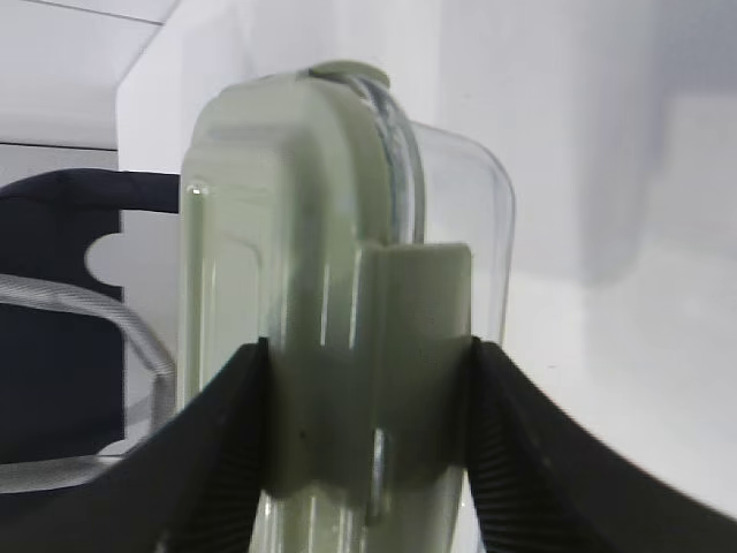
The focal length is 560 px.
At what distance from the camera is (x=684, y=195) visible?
0.196 m

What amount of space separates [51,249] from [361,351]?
30.7cm

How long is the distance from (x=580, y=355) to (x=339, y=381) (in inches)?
6.35

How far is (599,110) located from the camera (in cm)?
22.0

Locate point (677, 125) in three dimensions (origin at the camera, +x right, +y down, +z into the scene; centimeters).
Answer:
(10.6, -4.5, 19.7)

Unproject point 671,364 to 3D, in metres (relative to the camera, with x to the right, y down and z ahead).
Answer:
(0.108, 0.039, 0.204)

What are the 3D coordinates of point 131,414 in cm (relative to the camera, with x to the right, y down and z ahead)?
(-14.6, 9.7, 34.7)

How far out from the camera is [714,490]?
0.638 feet

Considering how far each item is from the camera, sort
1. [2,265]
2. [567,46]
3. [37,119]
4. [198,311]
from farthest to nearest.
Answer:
[37,119], [2,265], [567,46], [198,311]

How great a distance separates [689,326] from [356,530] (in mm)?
150

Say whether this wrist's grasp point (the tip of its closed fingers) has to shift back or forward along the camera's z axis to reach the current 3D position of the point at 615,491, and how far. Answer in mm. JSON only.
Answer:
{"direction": "back", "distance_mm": 54}

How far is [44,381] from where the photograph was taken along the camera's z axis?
0.335 metres

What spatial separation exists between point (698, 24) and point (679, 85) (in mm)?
20

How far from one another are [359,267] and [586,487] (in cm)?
4.9

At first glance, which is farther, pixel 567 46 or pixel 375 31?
pixel 375 31

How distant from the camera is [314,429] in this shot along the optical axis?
0.349ft

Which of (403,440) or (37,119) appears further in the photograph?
(37,119)

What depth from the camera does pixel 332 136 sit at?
0.354 feet

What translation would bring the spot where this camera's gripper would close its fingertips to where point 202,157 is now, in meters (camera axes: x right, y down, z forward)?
(-0.044, -0.052, 0.032)

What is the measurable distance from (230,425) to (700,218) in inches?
6.89

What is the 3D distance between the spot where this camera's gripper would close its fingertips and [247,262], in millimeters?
39

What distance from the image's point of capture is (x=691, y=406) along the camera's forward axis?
0.199m

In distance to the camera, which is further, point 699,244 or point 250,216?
point 699,244

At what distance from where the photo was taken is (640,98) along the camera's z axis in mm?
206

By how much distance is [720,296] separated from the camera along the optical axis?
7.45 inches

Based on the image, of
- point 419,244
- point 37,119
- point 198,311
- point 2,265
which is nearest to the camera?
point 419,244

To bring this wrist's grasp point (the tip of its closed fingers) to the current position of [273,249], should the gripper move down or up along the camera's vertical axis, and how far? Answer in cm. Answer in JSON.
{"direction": "up", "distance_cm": 2.7}
